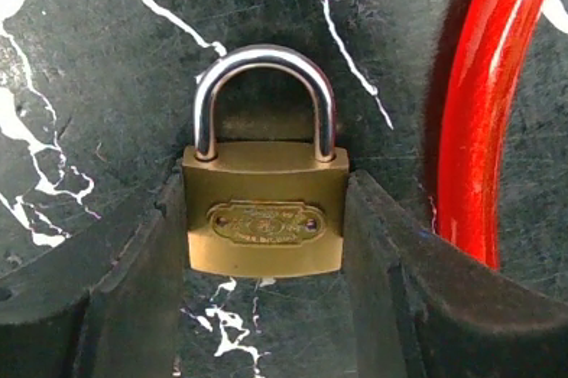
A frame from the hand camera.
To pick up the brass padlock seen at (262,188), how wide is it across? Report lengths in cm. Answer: Roughly 3.7 cm.
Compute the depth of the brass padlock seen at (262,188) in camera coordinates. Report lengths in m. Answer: Approximately 0.140 m.
